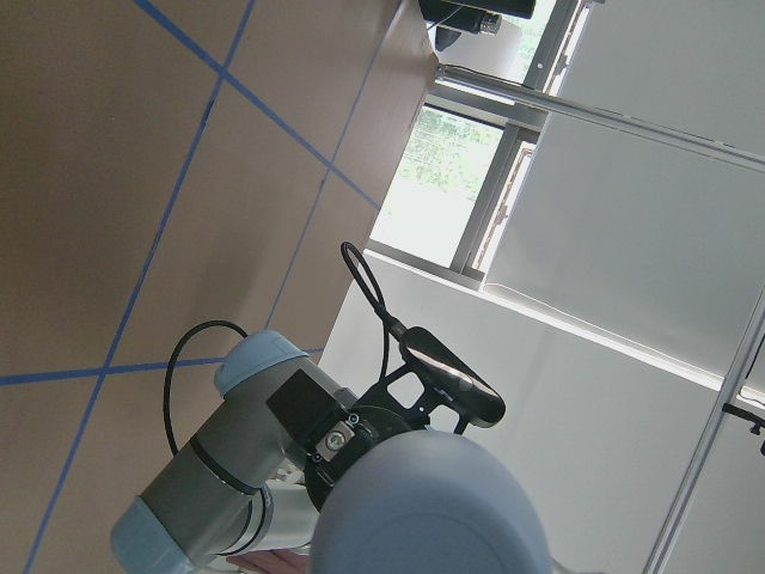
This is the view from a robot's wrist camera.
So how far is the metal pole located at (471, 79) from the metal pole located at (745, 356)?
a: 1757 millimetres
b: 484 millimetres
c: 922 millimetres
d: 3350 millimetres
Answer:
c: 922 millimetres
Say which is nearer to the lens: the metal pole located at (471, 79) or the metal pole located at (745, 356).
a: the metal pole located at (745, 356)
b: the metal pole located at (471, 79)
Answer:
a: the metal pole located at (745, 356)
